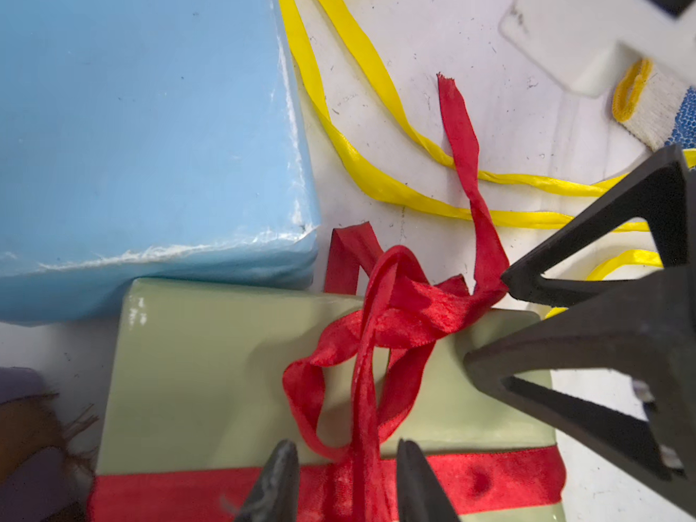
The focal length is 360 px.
Q1. Which way should the camera turn, left or right, for the smooth light blue box at pixel (84,110) to leave the frame before whatever is at the centre of the current view does?
A1. right

Q2. If the smooth light blue box at pixel (84,110) is the target, which direction of camera turn would worsen the aim, right or left?
A2. right

Q3. Does the part of the glossy olive green box at pixel (205,375) fall inside the right half of the frame?
A3. no

